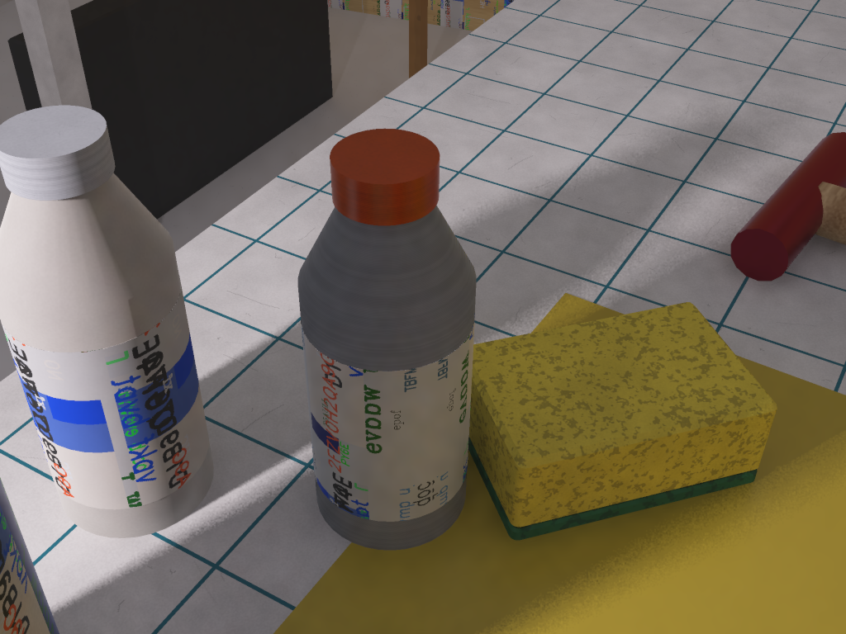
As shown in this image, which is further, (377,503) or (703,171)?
(703,171)

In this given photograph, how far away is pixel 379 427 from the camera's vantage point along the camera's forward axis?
1.000 feet

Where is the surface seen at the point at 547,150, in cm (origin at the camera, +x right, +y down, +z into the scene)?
(6.8, -9.1, 55.2)

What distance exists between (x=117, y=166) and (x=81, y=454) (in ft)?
5.642

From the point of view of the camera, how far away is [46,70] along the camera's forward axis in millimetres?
1550

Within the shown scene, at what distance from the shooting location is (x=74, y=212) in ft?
0.917

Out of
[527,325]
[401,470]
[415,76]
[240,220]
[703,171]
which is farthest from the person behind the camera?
[415,76]

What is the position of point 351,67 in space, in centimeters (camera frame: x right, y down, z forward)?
(-18.7, -65.5, 265.8)

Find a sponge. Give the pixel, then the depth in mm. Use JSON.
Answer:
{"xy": [612, 418], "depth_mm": 336}

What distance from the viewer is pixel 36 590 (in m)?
0.240

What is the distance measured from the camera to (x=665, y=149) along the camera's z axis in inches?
21.80

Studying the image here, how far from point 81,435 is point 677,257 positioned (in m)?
0.284

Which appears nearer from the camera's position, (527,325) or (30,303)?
(30,303)

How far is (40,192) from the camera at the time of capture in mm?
273

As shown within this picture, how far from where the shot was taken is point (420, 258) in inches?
11.03

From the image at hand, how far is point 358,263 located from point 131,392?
3.35 inches

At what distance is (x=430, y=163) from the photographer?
27.3 cm

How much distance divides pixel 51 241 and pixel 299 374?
0.148 meters
